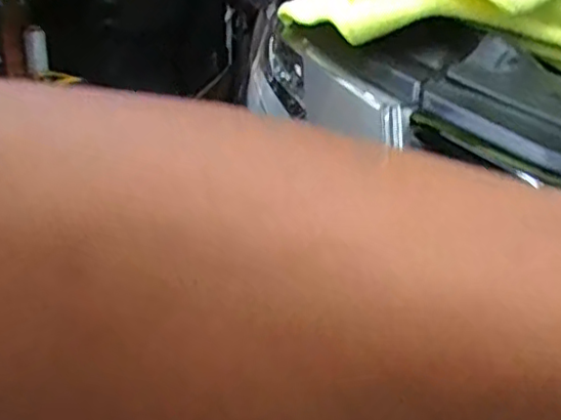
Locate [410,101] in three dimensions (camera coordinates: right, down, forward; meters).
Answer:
(0.069, -0.057, 0.358)

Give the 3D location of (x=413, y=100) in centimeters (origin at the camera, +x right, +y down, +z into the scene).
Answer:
(7.0, -5.8, 35.7)

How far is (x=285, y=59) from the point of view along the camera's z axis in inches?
22.70

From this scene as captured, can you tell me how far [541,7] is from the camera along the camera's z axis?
38.0 centimetres

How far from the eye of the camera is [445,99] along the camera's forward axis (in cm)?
35.5

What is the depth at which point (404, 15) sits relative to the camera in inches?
15.90

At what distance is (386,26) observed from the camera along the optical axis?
0.404 m

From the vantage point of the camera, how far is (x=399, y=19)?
0.404m

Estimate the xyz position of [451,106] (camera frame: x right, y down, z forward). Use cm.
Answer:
(9.0, -5.4, 35.2)

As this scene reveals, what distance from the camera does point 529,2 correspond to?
37.4 cm

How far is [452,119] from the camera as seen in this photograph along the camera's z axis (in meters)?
0.342

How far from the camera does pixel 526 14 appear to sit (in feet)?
1.241
